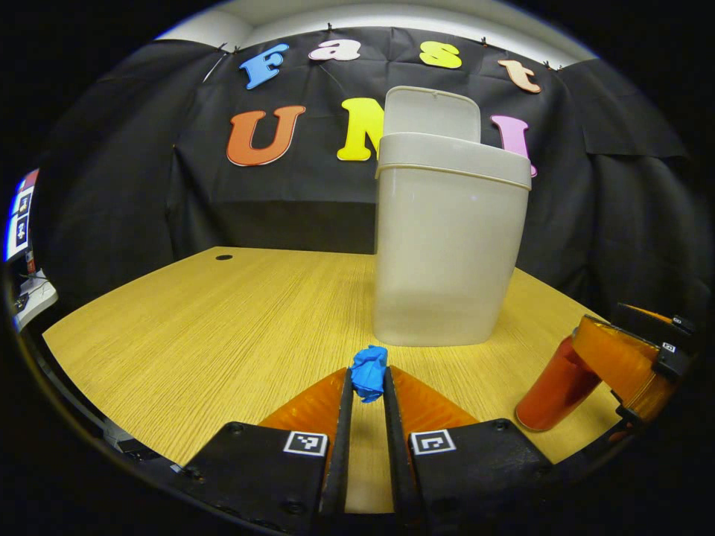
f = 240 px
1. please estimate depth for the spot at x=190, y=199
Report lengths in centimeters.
roughly 68.5 centimeters
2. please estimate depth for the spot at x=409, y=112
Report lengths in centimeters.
roughly 33.4 centimeters
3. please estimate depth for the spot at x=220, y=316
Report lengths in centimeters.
roughly 31.8 centimeters
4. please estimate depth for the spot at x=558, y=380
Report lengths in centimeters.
roughly 11.4 centimeters
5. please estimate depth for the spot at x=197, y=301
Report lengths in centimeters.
roughly 34.8 centimeters
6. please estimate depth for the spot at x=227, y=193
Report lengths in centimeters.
roughly 68.5 centimeters
